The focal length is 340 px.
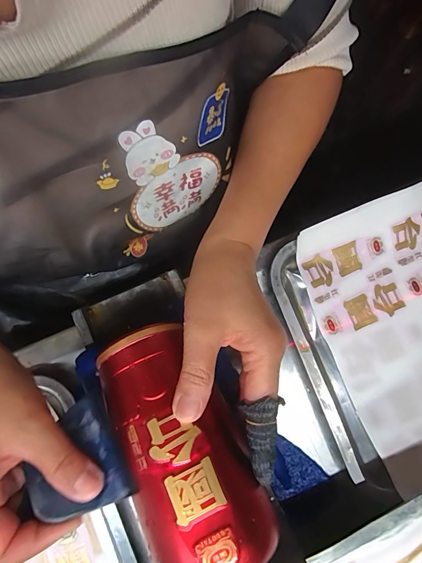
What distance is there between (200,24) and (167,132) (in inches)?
2.52

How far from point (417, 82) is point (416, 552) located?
1020 mm

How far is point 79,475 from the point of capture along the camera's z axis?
20.6 centimetres

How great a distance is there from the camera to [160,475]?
0.672ft

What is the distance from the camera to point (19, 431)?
19.9 cm

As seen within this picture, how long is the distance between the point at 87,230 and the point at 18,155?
77mm

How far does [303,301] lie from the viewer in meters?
0.341

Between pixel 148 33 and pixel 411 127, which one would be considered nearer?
pixel 148 33

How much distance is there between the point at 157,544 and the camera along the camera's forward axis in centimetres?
20.5

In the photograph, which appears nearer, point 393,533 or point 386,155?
point 393,533

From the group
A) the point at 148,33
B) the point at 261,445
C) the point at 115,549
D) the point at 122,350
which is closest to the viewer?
the point at 148,33

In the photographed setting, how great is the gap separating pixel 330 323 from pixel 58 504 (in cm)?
26.8

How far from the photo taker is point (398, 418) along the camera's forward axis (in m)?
0.328

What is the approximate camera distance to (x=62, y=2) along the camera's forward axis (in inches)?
6.46

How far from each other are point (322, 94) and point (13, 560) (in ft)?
1.301

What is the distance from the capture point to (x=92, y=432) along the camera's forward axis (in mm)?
234

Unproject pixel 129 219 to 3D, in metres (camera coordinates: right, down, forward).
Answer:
(-0.069, -0.052, 0.291)

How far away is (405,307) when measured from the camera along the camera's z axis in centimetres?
35.0

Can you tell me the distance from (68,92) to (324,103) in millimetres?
221

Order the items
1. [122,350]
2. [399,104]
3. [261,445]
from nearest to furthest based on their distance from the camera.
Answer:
[261,445], [122,350], [399,104]

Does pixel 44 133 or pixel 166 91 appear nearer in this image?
pixel 44 133

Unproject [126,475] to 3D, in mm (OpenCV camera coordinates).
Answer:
(-54, 123, 215)

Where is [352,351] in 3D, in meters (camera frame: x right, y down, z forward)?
(0.140, 0.070, 0.339)
